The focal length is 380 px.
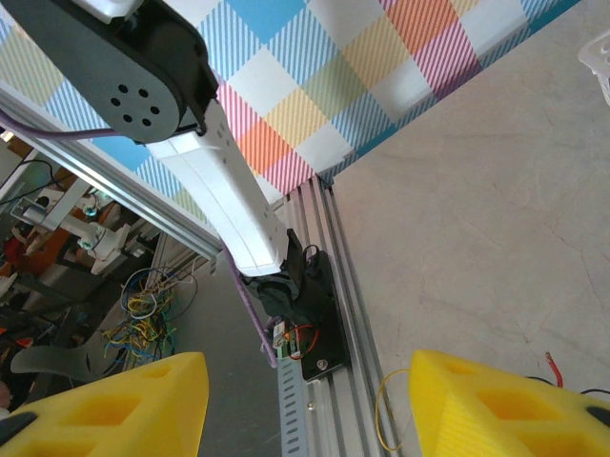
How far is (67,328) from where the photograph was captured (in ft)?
10.267

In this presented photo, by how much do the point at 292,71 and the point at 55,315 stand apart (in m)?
3.569

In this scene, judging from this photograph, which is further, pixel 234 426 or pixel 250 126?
pixel 250 126

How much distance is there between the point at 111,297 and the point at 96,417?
12.089 ft

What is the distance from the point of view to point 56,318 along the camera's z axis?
3.263 meters

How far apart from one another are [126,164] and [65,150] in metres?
0.101

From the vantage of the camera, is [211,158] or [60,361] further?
[60,361]

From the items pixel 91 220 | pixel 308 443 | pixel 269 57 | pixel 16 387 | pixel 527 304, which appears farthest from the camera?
pixel 16 387

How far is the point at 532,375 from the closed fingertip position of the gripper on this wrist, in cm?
32.4

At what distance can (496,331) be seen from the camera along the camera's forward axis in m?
0.367

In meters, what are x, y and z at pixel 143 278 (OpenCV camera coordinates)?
(-0.450, 0.139, 1.069)

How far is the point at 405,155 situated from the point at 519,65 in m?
0.207

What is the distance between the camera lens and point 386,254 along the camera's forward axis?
51.8 cm

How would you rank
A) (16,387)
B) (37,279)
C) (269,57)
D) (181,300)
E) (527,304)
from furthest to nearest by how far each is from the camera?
(37,279) > (16,387) > (181,300) > (269,57) > (527,304)

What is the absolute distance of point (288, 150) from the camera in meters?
0.725

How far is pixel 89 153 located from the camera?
680mm

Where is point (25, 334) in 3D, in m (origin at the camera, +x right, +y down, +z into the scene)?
(-2.376, 0.906, 3.201)

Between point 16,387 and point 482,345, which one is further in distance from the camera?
point 16,387

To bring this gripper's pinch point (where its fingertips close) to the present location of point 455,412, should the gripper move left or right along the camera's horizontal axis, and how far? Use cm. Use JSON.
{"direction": "right", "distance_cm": 2.6}

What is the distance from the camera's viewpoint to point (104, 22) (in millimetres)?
227

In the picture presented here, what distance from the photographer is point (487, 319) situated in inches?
14.96

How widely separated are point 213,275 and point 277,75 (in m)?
0.426

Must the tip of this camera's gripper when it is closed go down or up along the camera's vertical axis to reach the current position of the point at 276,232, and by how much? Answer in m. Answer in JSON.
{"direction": "up", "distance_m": 0.032}

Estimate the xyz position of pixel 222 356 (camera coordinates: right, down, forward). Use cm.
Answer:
(-13.2, 21.5, 63.4)

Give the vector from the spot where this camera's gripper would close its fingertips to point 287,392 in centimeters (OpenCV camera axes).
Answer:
(-1.9, 18.2, 40.5)

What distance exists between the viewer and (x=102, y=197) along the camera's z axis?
3.808ft
